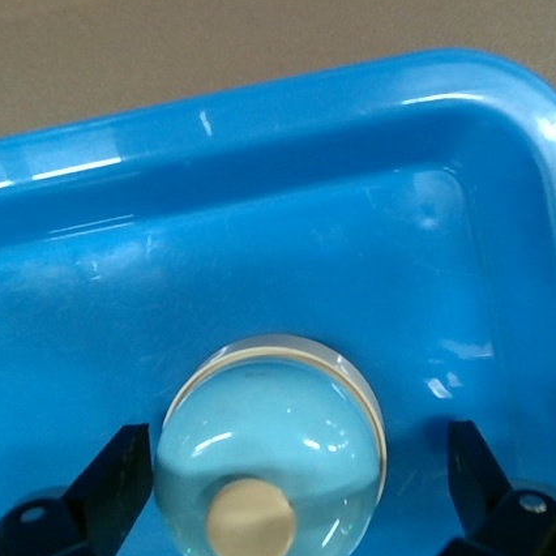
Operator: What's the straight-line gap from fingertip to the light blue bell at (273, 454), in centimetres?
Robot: 5.1cm
